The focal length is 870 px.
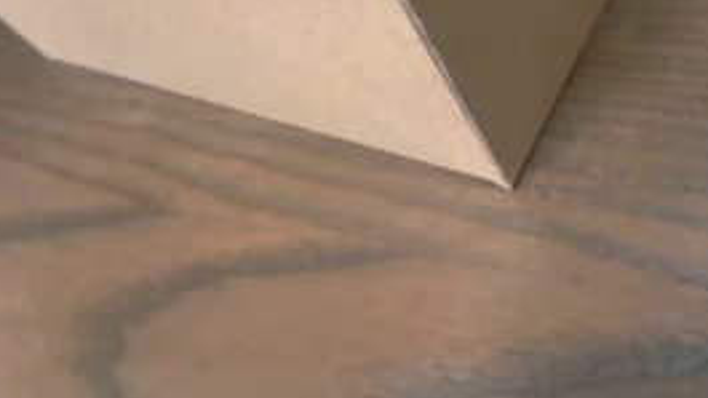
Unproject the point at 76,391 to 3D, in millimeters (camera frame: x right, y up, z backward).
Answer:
(-75, -53, -247)

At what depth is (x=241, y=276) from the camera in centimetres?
24.3

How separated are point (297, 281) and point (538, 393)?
7.4 cm

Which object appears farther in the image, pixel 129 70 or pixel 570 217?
pixel 129 70

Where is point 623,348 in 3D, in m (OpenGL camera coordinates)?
(0.060, -0.033, -0.185)

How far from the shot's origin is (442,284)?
0.702 feet

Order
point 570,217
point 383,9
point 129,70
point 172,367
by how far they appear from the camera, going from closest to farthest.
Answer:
point 383,9 < point 570,217 < point 172,367 < point 129,70

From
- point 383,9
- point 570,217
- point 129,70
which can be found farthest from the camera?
point 129,70

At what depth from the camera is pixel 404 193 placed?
0.233 meters

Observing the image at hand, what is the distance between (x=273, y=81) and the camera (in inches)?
9.25

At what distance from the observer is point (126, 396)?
239mm

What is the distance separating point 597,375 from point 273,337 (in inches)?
3.36

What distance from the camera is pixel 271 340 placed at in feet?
0.747

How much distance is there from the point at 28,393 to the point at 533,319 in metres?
0.146

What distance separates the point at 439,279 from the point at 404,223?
2.0 centimetres

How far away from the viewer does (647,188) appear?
0.202m

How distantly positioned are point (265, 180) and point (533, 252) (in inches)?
3.38

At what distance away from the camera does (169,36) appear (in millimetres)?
244

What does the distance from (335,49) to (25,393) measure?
137mm

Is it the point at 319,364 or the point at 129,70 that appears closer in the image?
the point at 319,364

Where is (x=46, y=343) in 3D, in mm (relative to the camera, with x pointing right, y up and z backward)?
(-87, -42, -261)

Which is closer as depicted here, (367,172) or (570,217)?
(570,217)

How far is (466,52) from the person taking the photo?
185mm
